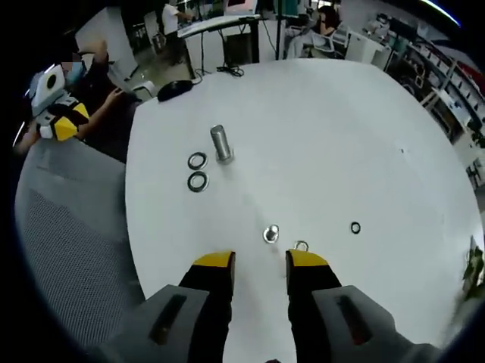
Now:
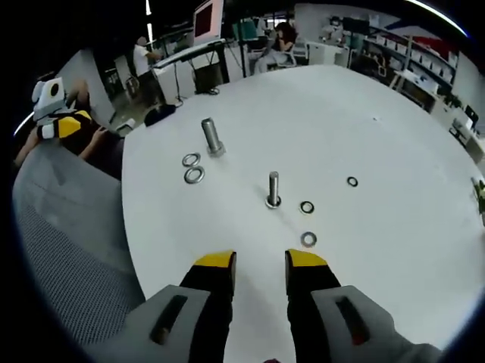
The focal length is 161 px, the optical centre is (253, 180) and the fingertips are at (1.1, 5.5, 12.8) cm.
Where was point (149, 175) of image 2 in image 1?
[153, 168]
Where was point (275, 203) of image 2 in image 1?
[273, 231]
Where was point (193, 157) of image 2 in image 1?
[200, 158]
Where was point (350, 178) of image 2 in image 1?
[354, 223]
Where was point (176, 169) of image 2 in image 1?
[180, 171]
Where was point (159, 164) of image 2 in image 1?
[164, 157]
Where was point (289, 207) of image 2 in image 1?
[284, 246]
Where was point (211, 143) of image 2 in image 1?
[220, 152]
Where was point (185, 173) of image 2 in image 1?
[189, 177]
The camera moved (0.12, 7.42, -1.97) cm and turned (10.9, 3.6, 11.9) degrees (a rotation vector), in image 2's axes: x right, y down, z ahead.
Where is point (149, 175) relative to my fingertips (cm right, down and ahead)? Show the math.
Same point in image 1: (153, 168)
Lens distortion: large, but it has little effect on this depth
Without the rotation = (153, 168) rotated by (-10.9, -3.6, -11.9) degrees = (140, 222)
Parallax in y = 222 - 175 = 47 px
Pixels from centre = 222 - 180 = 42 px
Depth = (focal length · move down - pixels from centre · move ahead) / parallax = (161 · 7.42 - 42 · (-1.97)) / 47 = (1194.62 - (-82.74)) / 47 = 1277.36 / 47 = 27.2 cm
Right of the camera ≈ -20.8 cm
Down from the camera ≈ -1.0 cm
Offset = (right, down, depth) - fingertips = (-20.8, -1.0, 27.2) - (1.1, 5.5, 12.8) = (-21.9, -6.5, 14.4) cm
Between the fingers? no
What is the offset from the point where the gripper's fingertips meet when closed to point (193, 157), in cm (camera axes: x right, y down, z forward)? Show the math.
Same point in image 1: (200, 158)
Lens distortion: small
Without the rotation = (200, 158) rotated by (-10.9, -3.6, -11.9) degrees = (188, 201)
Parallax in y = 201 - 157 = 44 px
Pixels from centre = 201 - 180 = 21 px
Depth = (focal length · move down - pixels from centre · move ahead) / parallax = (161 · 7.42 - 21 · (-1.97)) / 44 = (1194.62 - (-41.37)) / 44 = 1235.99 / 44 = 28.1 cm
Right of the camera ≈ -11.1 cm
Down from the camera ≈ -4.2 cm
Offset = (right, down, depth) - fingertips = (-11.1, -4.2, 28.1) - (1.1, 5.5, 12.8) = (-12.2, -9.7, 15.3) cm
Between the fingers? no
